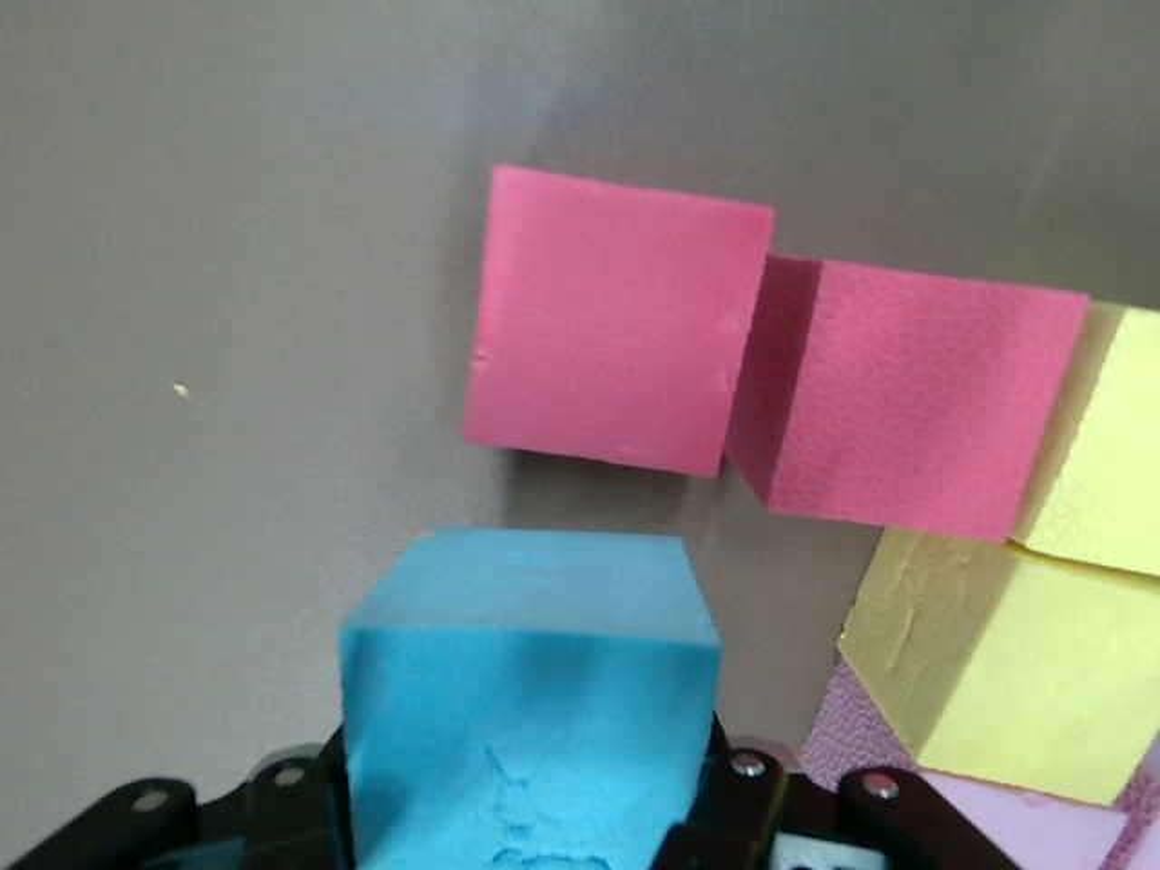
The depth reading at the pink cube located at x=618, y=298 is 143 millimetres.
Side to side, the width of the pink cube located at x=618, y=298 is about 55 millimetres.
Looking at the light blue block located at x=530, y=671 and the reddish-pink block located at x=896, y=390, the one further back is the reddish-pink block.
